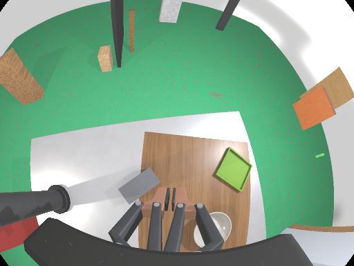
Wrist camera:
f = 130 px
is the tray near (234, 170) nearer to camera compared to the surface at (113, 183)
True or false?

False.

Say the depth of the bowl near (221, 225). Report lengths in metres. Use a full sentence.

The estimated depth of the bowl near (221, 225) from the camera is 0.334 m.

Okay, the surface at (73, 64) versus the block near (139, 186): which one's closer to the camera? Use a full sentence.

In the comparison between the surface at (73, 64) and the block near (139, 186), the closer to the camera is the block near (139, 186).

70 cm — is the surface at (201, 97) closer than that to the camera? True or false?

False.

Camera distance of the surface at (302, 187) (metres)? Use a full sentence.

The surface at (302, 187) lies at roughly 1.305 m from the camera.

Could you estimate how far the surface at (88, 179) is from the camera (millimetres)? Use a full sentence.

The surface at (88, 179) lies at roughly 308 mm from the camera.

